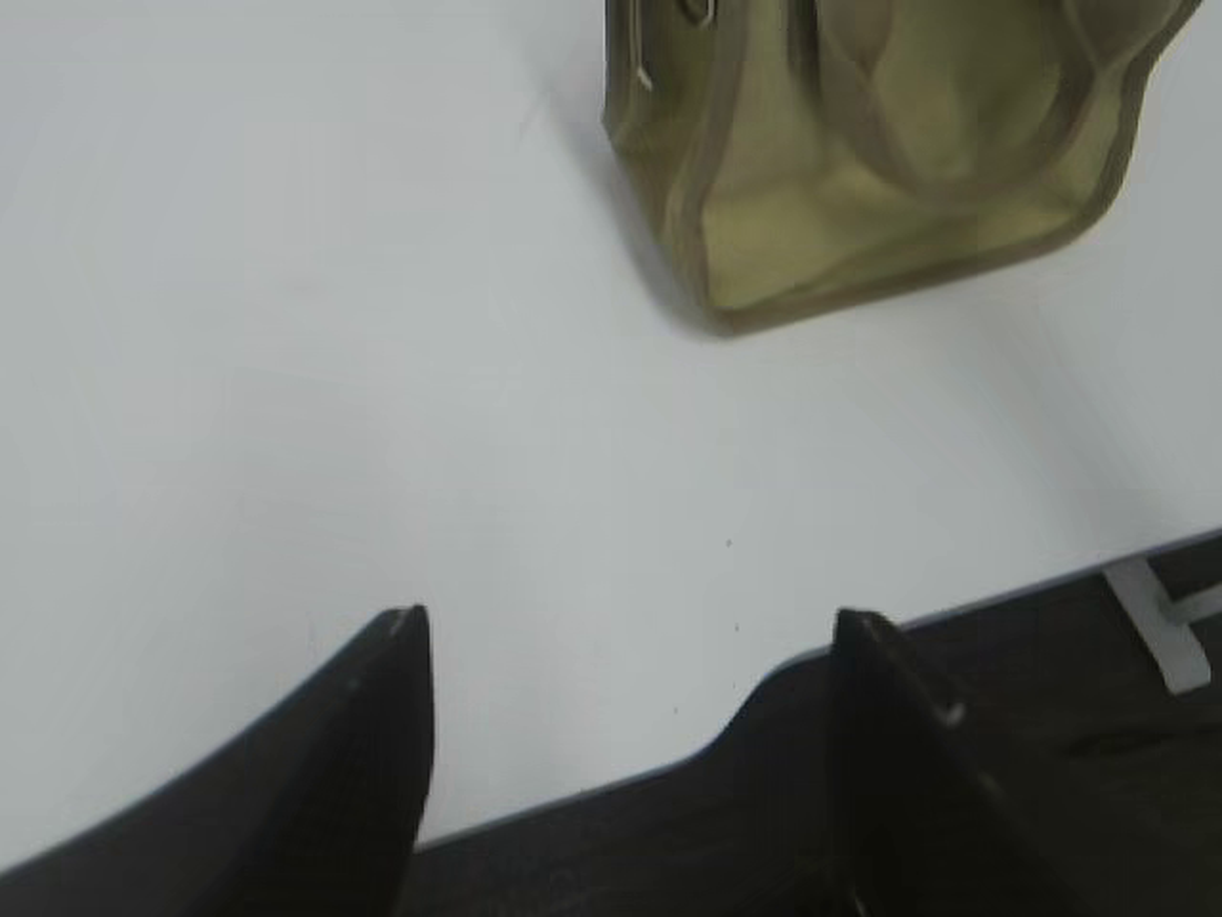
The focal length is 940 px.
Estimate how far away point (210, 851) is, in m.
0.07
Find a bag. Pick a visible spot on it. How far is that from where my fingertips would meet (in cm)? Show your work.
Where the fingertips would meet: at (629, 674), depth ≈ 12.0 cm
Bag: at (898, 172), depth ≈ 39.9 cm
Forward = object depth − fingertip depth = 39.9 − 12.0 = 27.9 cm
Right of the fingertips ≈ 11.9 cm
Down from the fingertips ≈ -13.9 cm
Total distance = √(forward² + right² + down²) = √(27.9² + 11.9² + (-13.9)²) = 33.4 cm
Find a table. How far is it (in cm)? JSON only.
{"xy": [640, 669], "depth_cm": 36.9}
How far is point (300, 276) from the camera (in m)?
0.46
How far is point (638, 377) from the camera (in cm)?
43.8
